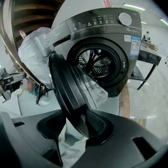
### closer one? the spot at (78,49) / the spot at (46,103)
That's the spot at (78,49).

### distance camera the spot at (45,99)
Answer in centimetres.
Approximately 94.1cm.

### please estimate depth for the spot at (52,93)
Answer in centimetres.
About 100.8cm from the camera.

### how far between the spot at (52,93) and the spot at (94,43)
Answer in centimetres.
Best guess: 119.2cm.

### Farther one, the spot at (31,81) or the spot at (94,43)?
The spot at (31,81) is deeper.

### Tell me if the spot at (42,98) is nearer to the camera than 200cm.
Yes.

